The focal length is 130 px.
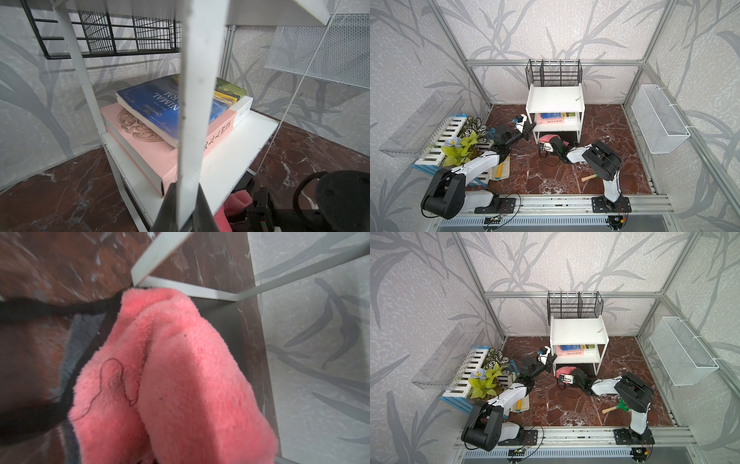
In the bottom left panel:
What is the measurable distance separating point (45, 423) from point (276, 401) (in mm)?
541

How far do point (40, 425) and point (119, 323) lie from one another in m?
0.070

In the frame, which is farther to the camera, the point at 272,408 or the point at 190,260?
the point at 272,408

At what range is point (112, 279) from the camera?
10.4 centimetres

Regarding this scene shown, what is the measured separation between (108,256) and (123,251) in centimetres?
1.6

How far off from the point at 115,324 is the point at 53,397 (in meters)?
0.055

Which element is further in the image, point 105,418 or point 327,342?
point 327,342

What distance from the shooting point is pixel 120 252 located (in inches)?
4.36

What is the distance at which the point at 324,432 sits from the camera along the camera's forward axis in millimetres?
377

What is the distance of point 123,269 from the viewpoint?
0.365ft

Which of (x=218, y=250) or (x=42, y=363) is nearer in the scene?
(x=42, y=363)

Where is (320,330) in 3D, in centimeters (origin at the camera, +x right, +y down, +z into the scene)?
(34.9, -4.2, 35.0)

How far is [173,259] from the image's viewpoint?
0.156m

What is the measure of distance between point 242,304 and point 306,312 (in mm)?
205

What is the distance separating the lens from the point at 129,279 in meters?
0.114

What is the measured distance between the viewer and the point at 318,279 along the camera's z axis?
1.112ft

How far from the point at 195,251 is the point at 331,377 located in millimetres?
446

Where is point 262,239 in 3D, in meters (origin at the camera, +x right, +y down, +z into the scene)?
(0.228, -0.298, 0.394)

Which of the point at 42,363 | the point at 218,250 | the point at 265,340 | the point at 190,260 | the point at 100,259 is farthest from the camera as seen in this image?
the point at 265,340

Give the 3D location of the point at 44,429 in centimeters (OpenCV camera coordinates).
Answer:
(-8.0, 4.3, 7.1)

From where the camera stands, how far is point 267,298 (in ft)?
1.343

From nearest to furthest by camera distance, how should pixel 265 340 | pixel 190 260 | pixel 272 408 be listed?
pixel 190 260 < pixel 272 408 < pixel 265 340

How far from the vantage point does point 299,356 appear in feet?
1.260
